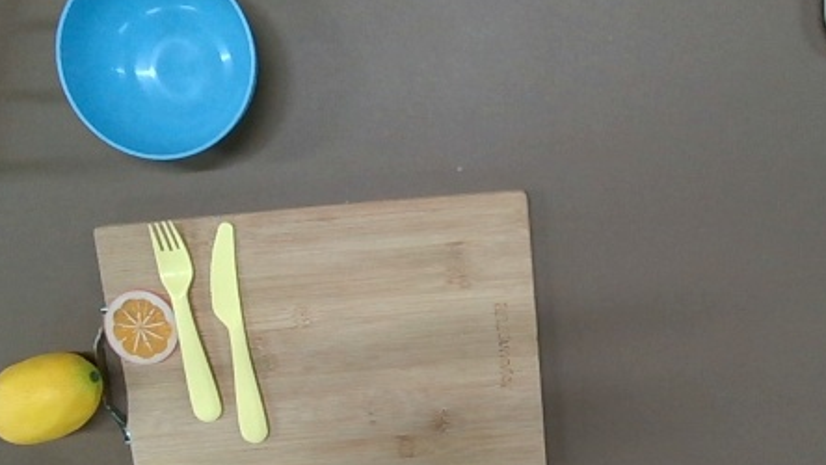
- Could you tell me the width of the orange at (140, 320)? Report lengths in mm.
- 55 mm
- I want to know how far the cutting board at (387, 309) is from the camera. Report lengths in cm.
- 55.4 cm
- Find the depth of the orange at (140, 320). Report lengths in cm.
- 55.0 cm
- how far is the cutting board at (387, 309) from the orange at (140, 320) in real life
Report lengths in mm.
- 190 mm
